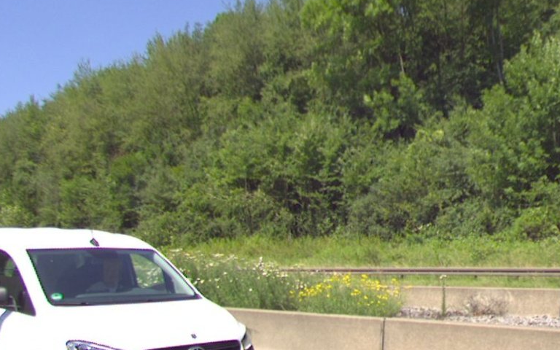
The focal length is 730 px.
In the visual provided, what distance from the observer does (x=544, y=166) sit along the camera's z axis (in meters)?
35.7

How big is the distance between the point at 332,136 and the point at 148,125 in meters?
37.6

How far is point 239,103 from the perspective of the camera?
71757mm

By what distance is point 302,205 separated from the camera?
48.9m

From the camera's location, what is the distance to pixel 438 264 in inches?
1335

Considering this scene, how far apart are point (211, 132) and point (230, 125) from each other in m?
1.93

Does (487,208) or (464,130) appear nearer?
(487,208)

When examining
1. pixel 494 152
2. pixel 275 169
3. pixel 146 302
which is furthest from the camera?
pixel 275 169

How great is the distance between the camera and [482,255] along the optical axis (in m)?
32.9

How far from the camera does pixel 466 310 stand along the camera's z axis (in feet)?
28.7

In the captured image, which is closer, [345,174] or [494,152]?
[494,152]

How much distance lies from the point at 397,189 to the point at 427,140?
390 cm

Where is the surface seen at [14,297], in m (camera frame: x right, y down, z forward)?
(-2.53, 1.17, 7.43)

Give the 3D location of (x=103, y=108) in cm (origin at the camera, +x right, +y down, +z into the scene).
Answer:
(-1875, -681, 8407)

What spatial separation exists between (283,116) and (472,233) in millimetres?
27535

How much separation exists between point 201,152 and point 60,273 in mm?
52461

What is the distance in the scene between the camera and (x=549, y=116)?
36.4m

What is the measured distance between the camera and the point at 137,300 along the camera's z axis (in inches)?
313

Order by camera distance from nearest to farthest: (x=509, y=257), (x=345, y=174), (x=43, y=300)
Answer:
1. (x=43, y=300)
2. (x=509, y=257)
3. (x=345, y=174)

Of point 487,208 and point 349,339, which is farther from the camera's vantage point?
point 487,208

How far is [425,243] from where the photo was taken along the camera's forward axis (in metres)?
39.1

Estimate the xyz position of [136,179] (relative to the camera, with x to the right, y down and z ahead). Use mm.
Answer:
(-12617, 482, 68572)

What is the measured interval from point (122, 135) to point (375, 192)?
148ft
